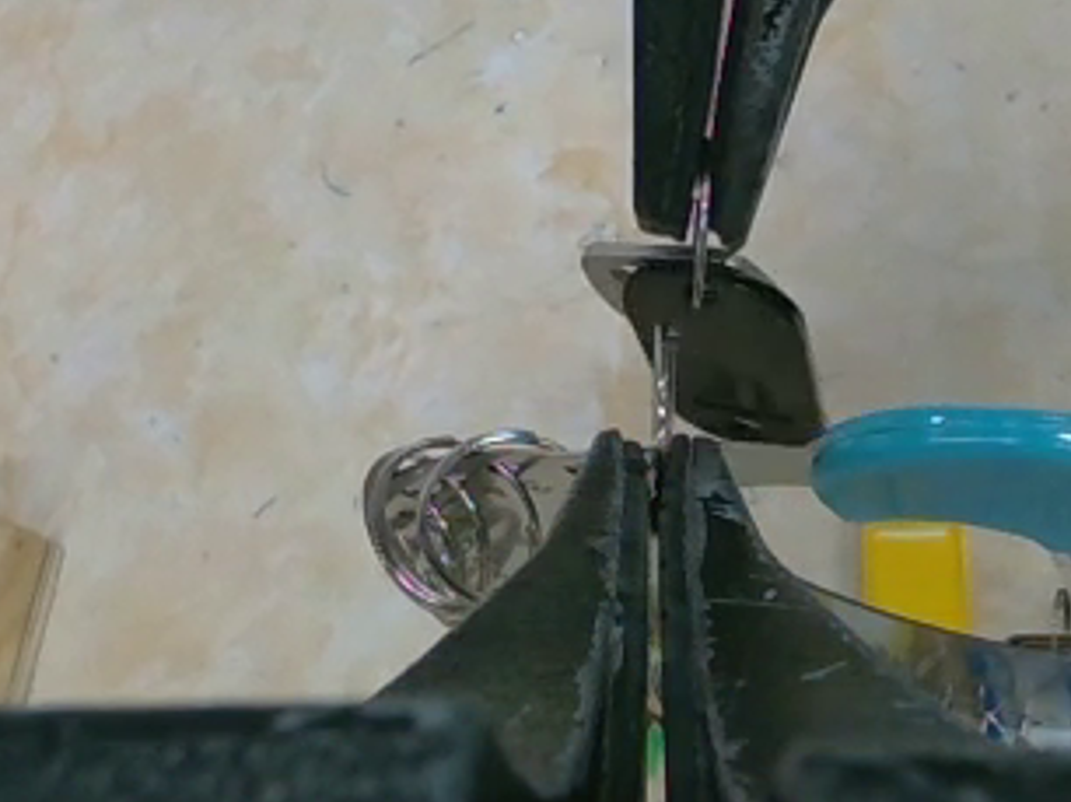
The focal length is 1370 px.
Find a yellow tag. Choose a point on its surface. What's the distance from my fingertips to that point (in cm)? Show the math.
Where the fingertips would meet: at (663, 476), depth ~ 14.9 cm
Yellow tag: at (911, 558), depth ~ 29.1 cm
Ahead = object depth - fingertip depth = 29.1 - 14.9 = 14.2 cm
Right of the fingertips ~ 5.4 cm
Down from the fingertips ~ 3.6 cm
Total distance = sqrt(ahead**2 + right**2 + down**2) = sqrt(14.2**2 + 5.4**2 + 3.6**2) = 15.6 cm
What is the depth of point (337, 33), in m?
0.45
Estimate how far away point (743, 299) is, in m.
0.15
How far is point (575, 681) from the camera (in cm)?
8.4
